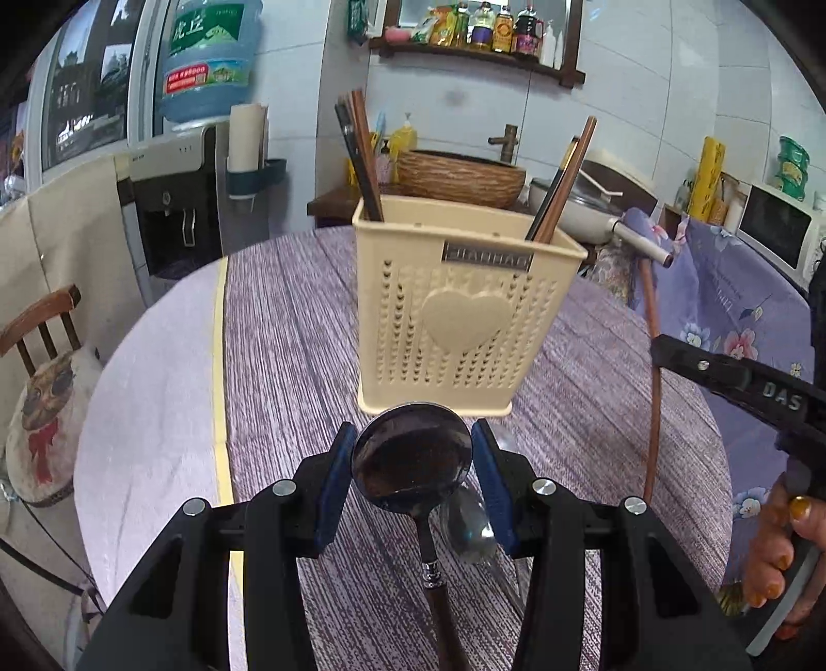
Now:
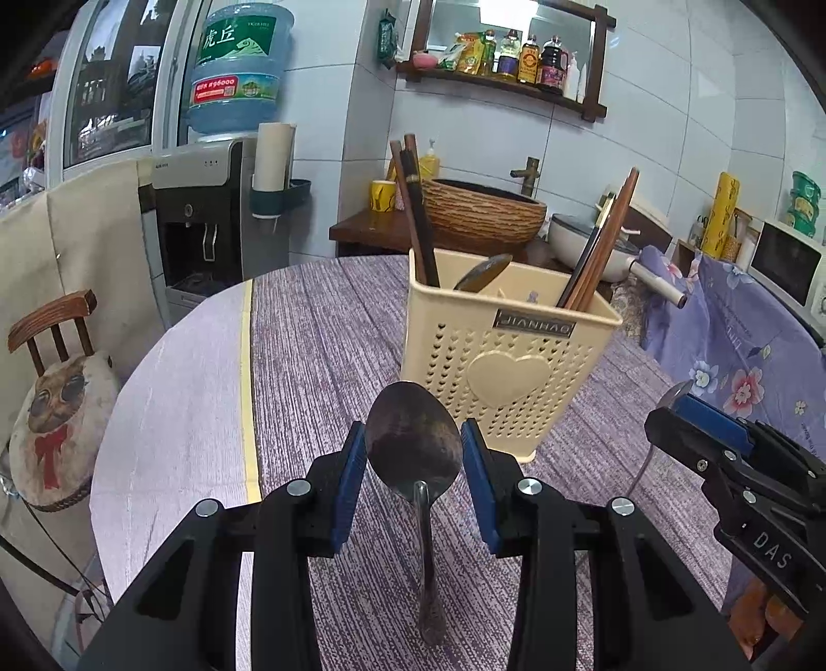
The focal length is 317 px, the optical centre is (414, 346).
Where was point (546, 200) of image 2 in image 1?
[526, 166]
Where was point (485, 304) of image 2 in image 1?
[431, 237]
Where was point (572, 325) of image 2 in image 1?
[529, 258]
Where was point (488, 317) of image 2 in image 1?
[436, 251]
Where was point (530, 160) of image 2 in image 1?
[508, 128]
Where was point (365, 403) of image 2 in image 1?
[333, 362]
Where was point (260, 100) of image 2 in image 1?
[232, 84]
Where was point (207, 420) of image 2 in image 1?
[180, 389]
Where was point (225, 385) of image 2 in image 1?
[198, 356]
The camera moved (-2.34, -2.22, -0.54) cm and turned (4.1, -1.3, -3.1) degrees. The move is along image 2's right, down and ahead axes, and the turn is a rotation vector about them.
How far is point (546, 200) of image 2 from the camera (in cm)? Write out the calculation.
Match in image 1: (526, 166)
Lens distortion: too large to triangulate
Estimated depth ≈ 103.0 cm
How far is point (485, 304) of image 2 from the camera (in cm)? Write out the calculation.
Match in image 1: (431, 237)
Lens distortion: small
Without the rotation = (431, 237) rotated by (-4.1, 1.3, 3.1) degrees = (443, 263)
Parallax in x = 443 - 485 = -42 px
Pixels from centre = 443 - 414 = 29 px
Depth = (focal length × move right - pixels from centre × move ahead) / parallax = (317 × (-2.34) - 29 × (-0.54)) / (-42) = (-741.78 - (-15.66)) / (-42) = -726.12 / (-42) = 17.3 cm
